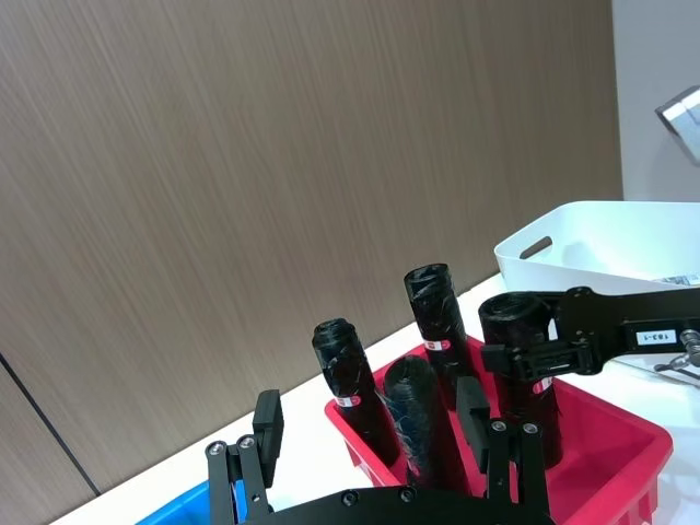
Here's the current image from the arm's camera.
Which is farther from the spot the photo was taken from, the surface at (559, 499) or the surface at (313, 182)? the surface at (313, 182)
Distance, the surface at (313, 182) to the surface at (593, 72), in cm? 56 centimeters
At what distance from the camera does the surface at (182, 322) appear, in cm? 52 centimeters
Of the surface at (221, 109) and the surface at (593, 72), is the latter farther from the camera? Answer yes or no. yes
